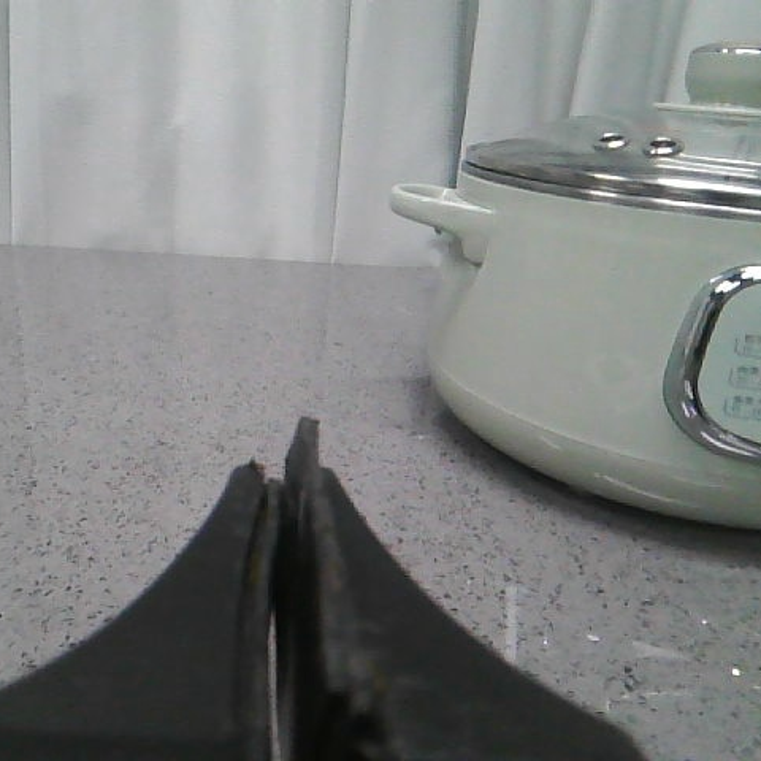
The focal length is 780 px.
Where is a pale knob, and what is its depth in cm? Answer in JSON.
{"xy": [742, 72], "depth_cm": 34.8}
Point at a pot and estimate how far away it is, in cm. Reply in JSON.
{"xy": [608, 349], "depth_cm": 30.6}
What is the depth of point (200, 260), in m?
0.766
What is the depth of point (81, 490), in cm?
32.9
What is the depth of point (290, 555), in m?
0.114
